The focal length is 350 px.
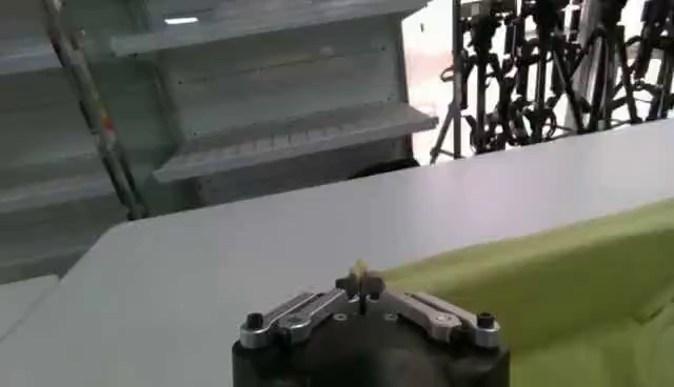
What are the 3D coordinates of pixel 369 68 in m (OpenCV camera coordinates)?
(0.122, -0.509, 1.369)

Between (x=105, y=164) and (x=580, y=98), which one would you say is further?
(x=580, y=98)

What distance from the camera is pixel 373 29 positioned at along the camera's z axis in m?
1.318

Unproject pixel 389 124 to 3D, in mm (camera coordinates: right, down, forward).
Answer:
(165, -237, 1123)

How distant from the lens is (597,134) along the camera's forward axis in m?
0.617

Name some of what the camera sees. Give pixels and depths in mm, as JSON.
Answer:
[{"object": "shirt", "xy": [549, 279], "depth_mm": 237}]

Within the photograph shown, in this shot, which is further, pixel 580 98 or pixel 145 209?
pixel 580 98

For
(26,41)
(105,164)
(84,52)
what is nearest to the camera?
(84,52)

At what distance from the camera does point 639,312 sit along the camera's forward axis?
258 mm

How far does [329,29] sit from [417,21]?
381mm

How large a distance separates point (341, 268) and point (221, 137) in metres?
1.062

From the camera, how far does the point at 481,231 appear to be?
0.395m

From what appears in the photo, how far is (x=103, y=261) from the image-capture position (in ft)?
1.513

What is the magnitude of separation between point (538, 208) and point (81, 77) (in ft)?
3.227

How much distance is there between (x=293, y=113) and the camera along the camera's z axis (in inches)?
54.33

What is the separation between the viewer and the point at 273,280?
37.1 centimetres

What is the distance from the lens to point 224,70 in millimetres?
1281

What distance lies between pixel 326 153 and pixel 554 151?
37.19 inches
